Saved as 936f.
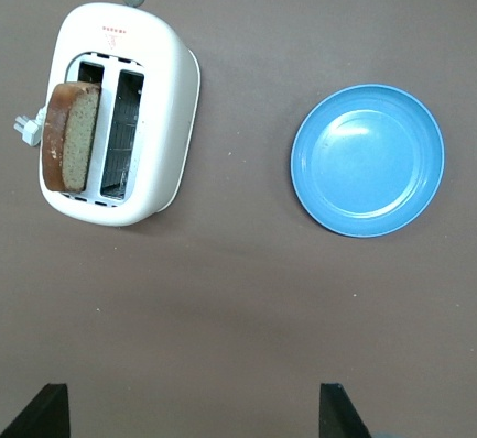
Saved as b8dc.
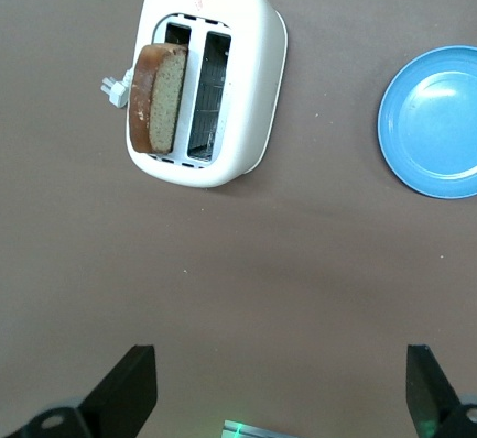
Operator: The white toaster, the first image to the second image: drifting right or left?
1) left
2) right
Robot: 2
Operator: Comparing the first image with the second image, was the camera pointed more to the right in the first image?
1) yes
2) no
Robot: 1
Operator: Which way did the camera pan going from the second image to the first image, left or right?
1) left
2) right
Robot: 2
